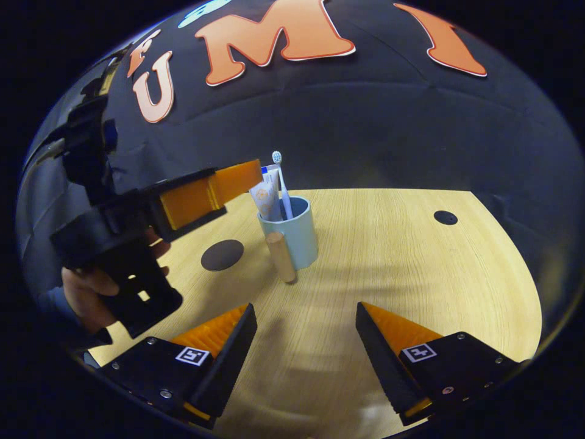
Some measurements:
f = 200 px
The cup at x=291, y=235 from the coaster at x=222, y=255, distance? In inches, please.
Around 6.7 inches.
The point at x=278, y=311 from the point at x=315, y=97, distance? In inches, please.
Around 18.2 inches.
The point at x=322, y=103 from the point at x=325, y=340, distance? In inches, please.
Around 18.9 inches.
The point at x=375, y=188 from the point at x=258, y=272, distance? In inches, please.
Around 14.8 inches.
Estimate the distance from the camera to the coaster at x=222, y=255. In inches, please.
Around 13.8 inches.
